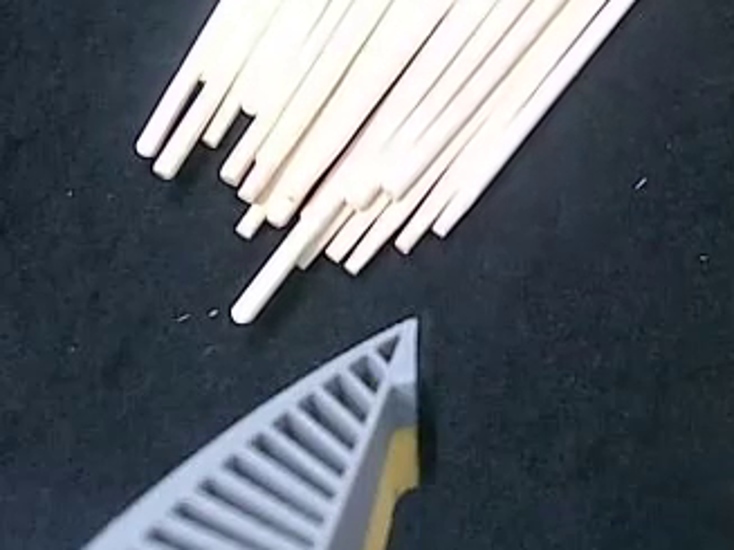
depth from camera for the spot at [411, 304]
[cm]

Somewhere near 26.2cm.

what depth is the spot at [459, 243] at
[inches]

Looks like 10.4in.

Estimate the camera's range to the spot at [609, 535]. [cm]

The camera is 24.5cm from the spot at [609, 535].

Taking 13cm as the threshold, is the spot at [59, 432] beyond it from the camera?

Yes

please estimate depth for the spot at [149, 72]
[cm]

Roughly 28.9cm from the viewpoint.

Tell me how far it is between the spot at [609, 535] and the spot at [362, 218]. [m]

Approximately 0.099m.

